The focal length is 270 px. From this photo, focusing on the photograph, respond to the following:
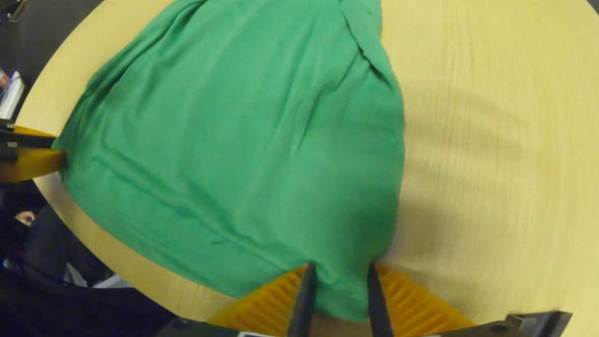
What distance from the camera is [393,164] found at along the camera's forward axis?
153mm

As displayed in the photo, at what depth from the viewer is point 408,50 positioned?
0.585 feet

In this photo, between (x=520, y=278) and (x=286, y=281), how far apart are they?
5.88 inches

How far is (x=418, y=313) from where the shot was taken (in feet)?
0.280

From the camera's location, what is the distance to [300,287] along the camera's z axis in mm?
119

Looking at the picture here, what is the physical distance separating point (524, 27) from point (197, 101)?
0.335 m

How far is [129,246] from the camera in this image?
17.6 cm

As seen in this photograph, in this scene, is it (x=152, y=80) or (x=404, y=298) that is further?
(x=152, y=80)

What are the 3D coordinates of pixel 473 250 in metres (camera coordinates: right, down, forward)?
(0.103, 0.059, 0.126)

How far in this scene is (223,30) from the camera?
215 mm

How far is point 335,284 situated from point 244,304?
0.058 m

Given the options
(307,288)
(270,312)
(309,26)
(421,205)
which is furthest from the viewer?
(309,26)

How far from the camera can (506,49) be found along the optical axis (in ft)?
0.521

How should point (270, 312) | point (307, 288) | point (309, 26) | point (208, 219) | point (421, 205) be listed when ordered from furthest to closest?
1. point (309, 26)
2. point (208, 219)
3. point (421, 205)
4. point (307, 288)
5. point (270, 312)

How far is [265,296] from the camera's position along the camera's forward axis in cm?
11.2

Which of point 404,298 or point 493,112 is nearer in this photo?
point 404,298

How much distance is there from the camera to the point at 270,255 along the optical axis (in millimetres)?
153

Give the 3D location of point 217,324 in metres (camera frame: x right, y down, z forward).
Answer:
(-0.037, 0.071, 0.086)

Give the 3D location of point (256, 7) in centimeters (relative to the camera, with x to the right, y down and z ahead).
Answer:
(-5.2, -18.3, 22.0)

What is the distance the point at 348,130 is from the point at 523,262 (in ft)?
0.518

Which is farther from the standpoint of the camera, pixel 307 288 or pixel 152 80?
pixel 152 80

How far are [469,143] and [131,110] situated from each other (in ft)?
0.914

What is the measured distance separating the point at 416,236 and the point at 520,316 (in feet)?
0.364
